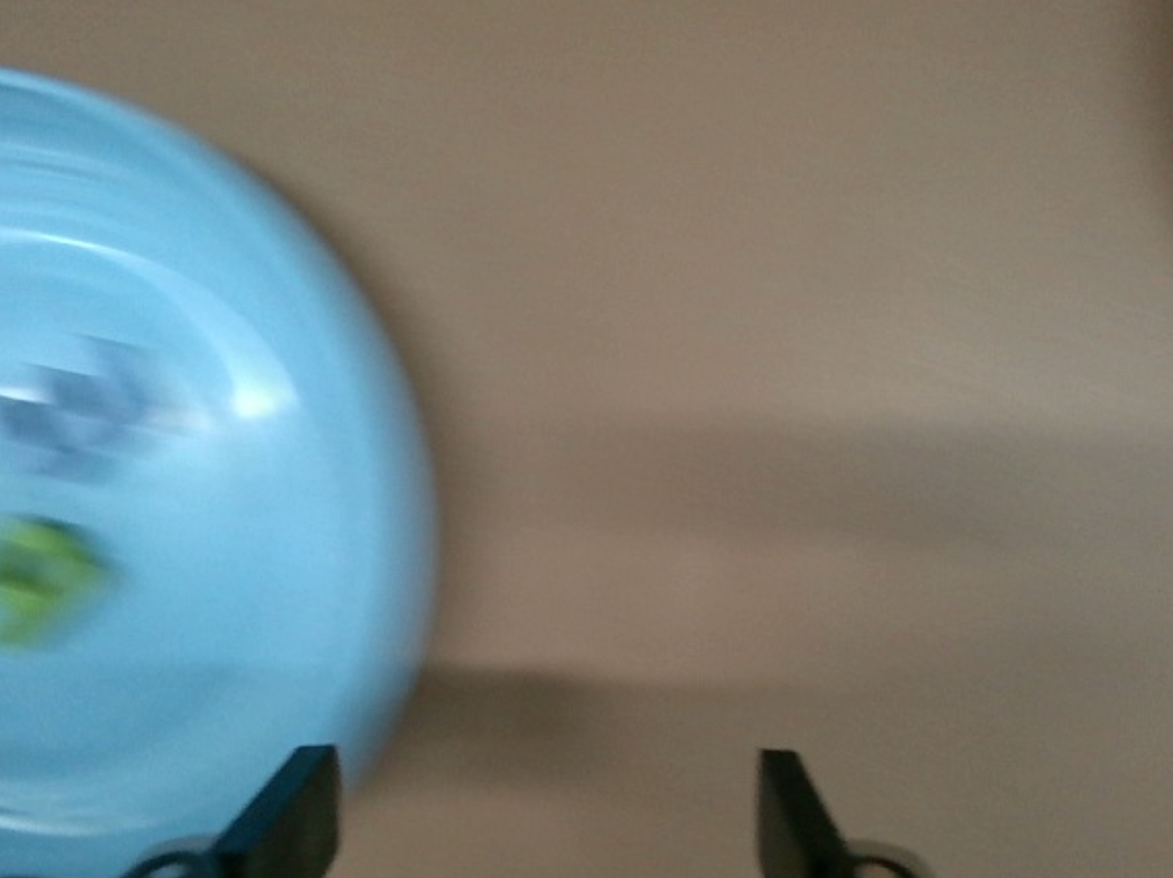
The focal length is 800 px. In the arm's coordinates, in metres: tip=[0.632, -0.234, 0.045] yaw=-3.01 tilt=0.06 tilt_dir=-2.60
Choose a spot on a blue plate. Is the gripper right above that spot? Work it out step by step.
Blue plate: at (184, 505)
Where the gripper would land: (548, 727)
Error right in the image ≈ -0.086 m
Error up in the image ≈ 0.060 m
Image right, in the arm's axes = (cos(yaw), sin(yaw)) = (cos(-3.01), sin(-3.01)) = (-0.991, -0.131)
Image up, in the arm's axes = (-sin(yaw), cos(yaw)) = (0.131, -0.991)
Move = error right × image right + error up × image up = -0.086 × (-0.991, -0.131) + 0.060 × (0.131, -0.991) = (0.093, -0.048) m
Target = tip + move = (0.632, -0.234) + (0.093, -0.048) = (0.725, -0.282) m
Length of the move = √(0.093² + (-0.048)²) = 0.105 m
Lined up (within 0.02 m)? 0.105 ≥ 0.02, so no
